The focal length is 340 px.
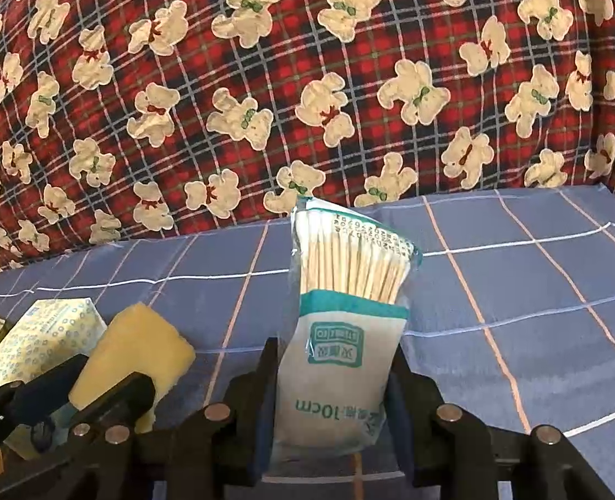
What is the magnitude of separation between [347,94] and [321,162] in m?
0.080

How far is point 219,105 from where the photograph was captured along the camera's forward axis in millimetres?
329

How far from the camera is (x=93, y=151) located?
0.343 m

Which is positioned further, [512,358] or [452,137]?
[452,137]

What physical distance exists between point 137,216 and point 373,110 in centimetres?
31.7

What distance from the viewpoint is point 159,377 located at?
0.461ft

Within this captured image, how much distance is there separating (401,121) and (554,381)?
0.286m

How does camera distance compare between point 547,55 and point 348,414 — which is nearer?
point 348,414

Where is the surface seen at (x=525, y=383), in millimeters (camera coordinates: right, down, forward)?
(121, 75, 150)

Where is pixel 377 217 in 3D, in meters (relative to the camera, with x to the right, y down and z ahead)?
(0.072, -0.033, 0.344)

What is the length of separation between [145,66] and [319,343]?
34.7 cm

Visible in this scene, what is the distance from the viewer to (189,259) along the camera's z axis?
0.347m

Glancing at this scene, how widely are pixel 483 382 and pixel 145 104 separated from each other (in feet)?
1.301

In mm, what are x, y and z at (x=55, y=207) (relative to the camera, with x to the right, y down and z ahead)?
(-360, -63, 383)

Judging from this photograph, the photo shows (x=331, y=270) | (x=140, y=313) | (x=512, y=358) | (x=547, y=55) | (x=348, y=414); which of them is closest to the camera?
(x=348, y=414)

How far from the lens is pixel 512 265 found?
0.239m

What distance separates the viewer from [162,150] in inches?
13.86

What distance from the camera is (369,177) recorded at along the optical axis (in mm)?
370

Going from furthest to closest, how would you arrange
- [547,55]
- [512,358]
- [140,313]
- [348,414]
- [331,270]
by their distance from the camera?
[547,55], [512,358], [140,313], [331,270], [348,414]

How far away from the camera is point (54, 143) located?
330 millimetres

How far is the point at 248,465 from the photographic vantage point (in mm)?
64

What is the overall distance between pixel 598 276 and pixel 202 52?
0.421 meters

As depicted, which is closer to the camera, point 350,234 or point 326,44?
point 350,234
